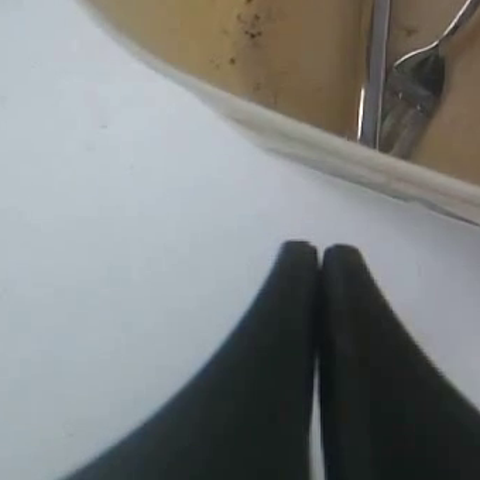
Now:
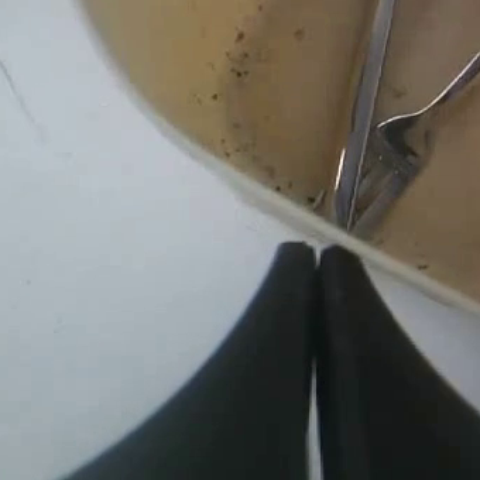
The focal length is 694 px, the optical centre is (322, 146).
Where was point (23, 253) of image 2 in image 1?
[89, 112]
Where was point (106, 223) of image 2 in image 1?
[159, 82]
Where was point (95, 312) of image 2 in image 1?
[156, 158]
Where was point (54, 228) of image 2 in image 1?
[114, 88]
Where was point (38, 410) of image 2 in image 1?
[113, 242]
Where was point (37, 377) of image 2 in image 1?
[110, 215]
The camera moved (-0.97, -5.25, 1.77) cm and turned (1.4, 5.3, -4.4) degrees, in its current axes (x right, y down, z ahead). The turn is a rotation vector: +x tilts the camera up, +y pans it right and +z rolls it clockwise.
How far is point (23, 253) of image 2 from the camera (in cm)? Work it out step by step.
Same point in image 1: (89, 112)
Lens distortion: small
Without the rotation = (89, 112) rotated by (-1.4, -5.3, 4.4) degrees = (18, 107)
Shift in y = 107 - 253 = -146 px
Pixels from centre = 107 - 146 = -39 px
Depth = (focal length × move down - pixels from centre × move ahead) / shift = (694 × (-5.25) - (-39) × 1.77) / (-146) = (-3643.5 - (-69.03)) / (-146) = -3574.47 / (-146) = 24.5 cm
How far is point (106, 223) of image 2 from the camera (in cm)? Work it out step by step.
Same point in image 1: (159, 82)
Lens distortion: small
Without the rotation = (159, 82) rotated by (-1.4, -5.3, 4.4) degrees = (95, 83)
Shift in y = 83 - 223 = -140 px
Pixels from centre = 83 - 146 = -63 px
Depth = (focal length × move down - pixels from centre × move ahead) / shift = (694 × (-5.25) - (-63) × 1.77) / (-140) = (-3643.5 - (-111.51)) / (-140) = -3531.99 / (-140) = 25.2 cm
